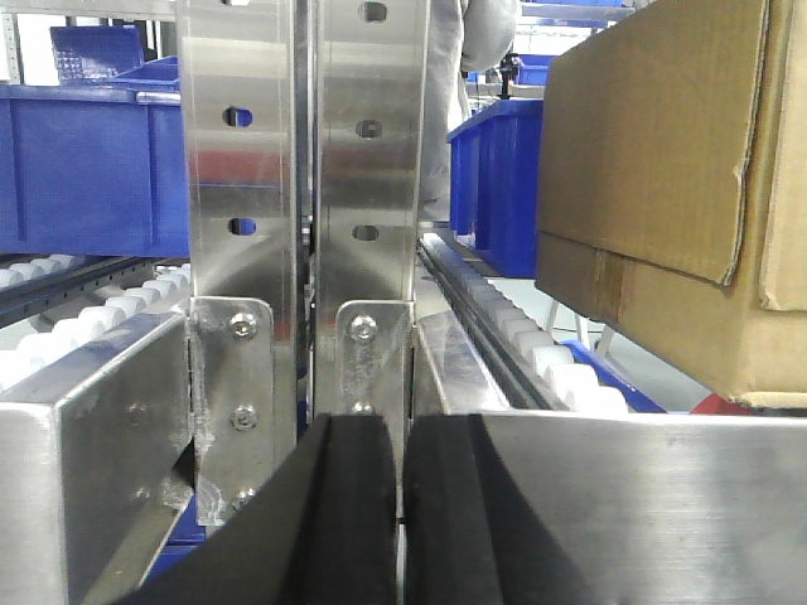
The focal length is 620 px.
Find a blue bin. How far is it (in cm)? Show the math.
Position in the image: (494, 148)
Edge pixels: (489, 263), (497, 102)
Size in the image = sqrt((497 - 489)**2 + (263 - 102)**2) = 161 px
True size ~ 17.5 cm
Distance from the camera = focal length * true size / size in the image = 620 * 17.5 / 161 = 67.4 cm
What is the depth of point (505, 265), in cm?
64.0
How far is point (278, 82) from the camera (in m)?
0.264
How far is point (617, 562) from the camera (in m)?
0.144
